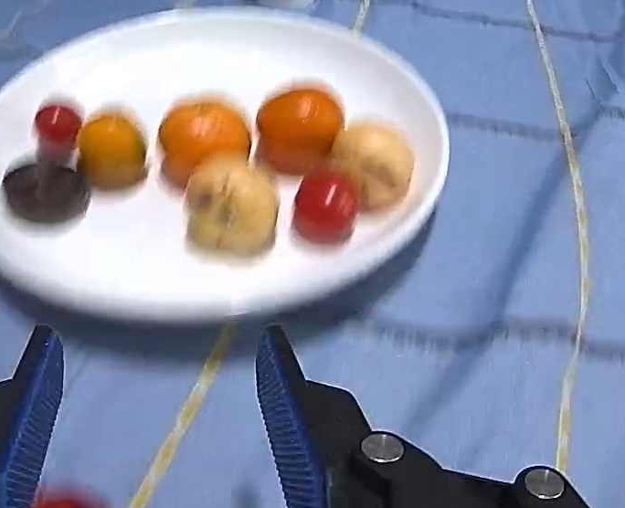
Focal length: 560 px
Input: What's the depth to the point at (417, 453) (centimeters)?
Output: I'd say 8.4 centimeters.
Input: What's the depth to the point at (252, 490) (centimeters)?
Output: I'd say 18.9 centimeters.
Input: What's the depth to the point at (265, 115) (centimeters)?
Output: I'd say 27.5 centimeters.
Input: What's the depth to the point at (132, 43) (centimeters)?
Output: I'd say 34.5 centimeters.
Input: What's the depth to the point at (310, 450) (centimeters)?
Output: I'd say 8.6 centimeters.
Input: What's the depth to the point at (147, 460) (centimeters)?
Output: I'd say 19.3 centimeters.
